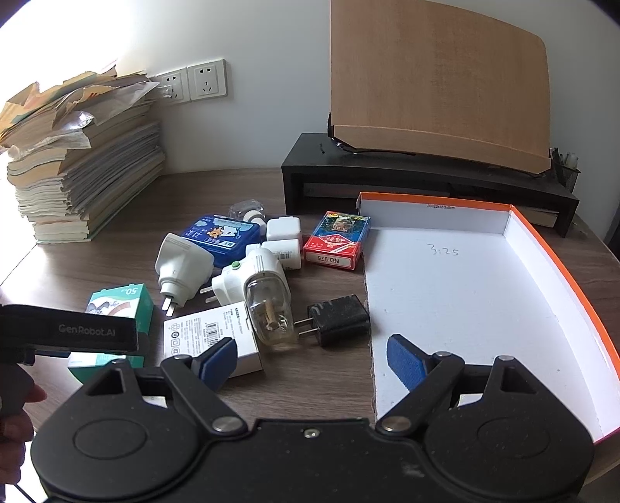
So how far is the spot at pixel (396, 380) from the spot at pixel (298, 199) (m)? roughly 0.301 meters
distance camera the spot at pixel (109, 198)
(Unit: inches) roughly 16.6 inches
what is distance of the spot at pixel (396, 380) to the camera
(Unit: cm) roughly 20.6 centimeters
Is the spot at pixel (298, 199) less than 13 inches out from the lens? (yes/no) no
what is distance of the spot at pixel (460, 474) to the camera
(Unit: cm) roughly 3.8 centimeters
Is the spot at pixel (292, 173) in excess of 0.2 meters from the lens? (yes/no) yes
